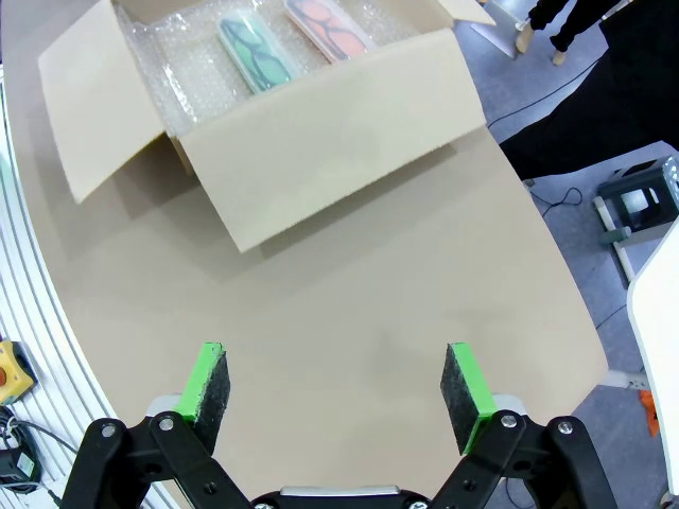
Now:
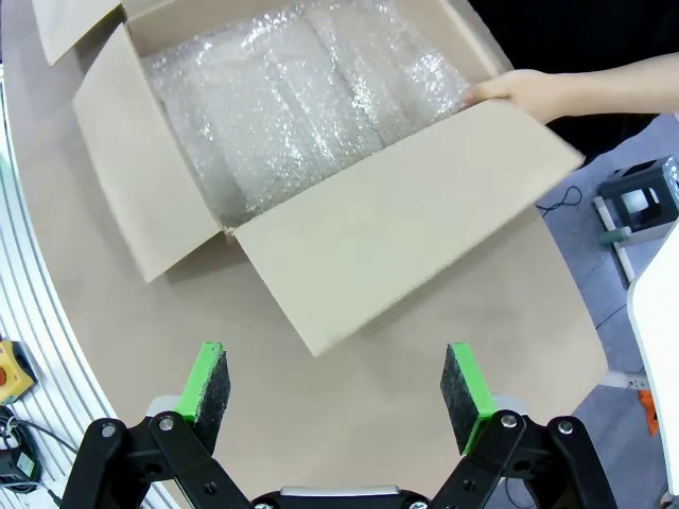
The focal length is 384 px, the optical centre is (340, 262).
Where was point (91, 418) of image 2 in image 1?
[91, 417]
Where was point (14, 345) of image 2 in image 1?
[14, 345]
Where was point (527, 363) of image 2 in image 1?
[527, 362]
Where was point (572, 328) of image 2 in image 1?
[572, 327]
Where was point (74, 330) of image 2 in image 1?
[74, 329]
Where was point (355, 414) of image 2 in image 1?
[355, 413]
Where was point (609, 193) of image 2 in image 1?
[609, 193]
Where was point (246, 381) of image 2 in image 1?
[245, 380]
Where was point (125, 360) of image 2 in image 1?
[125, 359]
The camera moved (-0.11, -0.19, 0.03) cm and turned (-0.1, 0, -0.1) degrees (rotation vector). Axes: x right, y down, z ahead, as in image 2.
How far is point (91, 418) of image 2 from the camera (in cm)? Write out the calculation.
Match in image 1: (91, 417)
Lens distortion: too large to triangulate
Depth by eye ≈ 47.1 cm
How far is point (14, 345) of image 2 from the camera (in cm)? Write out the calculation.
Match in image 1: (14, 345)
Lens distortion: too large to triangulate
Depth by eye ≈ 45.2 cm
